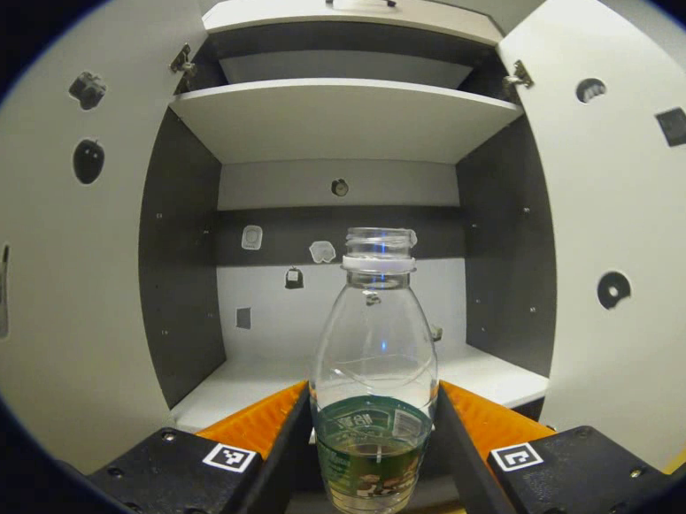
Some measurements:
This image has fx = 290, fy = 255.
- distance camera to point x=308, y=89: 0.29 m
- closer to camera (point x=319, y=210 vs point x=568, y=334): point x=568, y=334
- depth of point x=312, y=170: 0.52 m
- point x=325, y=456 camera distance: 0.11 m
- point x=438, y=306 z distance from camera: 0.53 m
